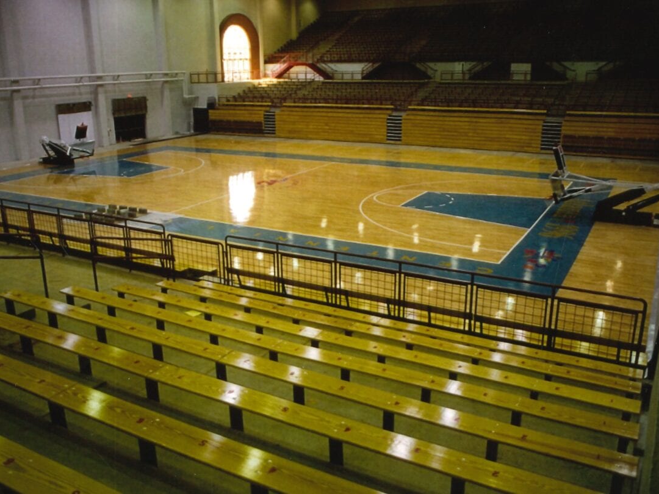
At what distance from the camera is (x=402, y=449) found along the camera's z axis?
11.5 ft

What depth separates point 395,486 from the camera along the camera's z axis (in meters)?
3.79

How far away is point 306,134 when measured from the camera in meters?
29.2

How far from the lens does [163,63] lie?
1161 inches

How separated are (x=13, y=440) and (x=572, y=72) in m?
32.9

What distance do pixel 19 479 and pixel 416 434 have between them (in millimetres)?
2704

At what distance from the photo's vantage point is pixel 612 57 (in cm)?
2860

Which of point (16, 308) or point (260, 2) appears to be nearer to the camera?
point (16, 308)

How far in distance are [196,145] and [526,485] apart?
1018 inches

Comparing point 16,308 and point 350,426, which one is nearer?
point 350,426

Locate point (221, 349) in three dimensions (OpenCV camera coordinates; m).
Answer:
(-0.92, 0.87, 4.89)

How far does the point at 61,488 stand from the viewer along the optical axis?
3.06 metres

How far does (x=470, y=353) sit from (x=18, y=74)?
76.9 feet

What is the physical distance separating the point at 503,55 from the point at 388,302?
2701cm

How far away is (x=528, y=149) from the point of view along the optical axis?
80.8 ft

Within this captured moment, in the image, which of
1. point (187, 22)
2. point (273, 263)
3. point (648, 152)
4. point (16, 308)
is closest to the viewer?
point (16, 308)

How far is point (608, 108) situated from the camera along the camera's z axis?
24.4 meters

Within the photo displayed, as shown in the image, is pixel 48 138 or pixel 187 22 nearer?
pixel 48 138

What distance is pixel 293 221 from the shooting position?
1412 cm

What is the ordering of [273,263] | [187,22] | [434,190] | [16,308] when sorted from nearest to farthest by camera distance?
[16,308]
[273,263]
[434,190]
[187,22]

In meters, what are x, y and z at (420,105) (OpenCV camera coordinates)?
(4.35, -6.78, 27.78)

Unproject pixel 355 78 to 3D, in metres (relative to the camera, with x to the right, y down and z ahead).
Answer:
(1.62, -10.54, 36.12)

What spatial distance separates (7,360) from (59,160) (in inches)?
794
